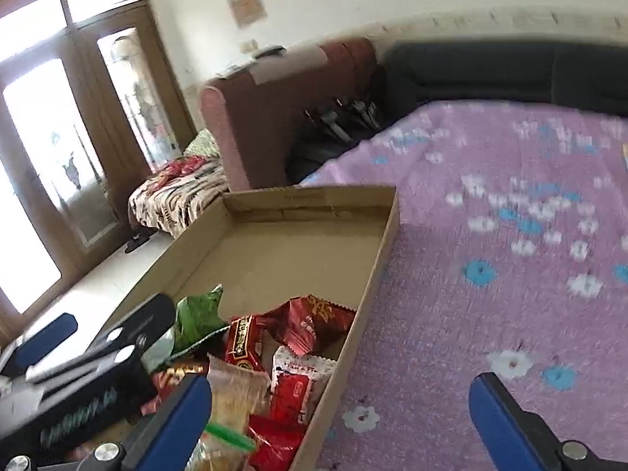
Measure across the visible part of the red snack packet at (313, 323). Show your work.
True size: about 3.6 cm
Edge pixels: (298, 297), (327, 345)
Size in the image = sqrt((327 - 298)^2 + (345 - 297)^2) = 56 px
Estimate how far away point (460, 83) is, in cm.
130.0
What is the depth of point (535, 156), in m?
0.391
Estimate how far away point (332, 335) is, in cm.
23.0
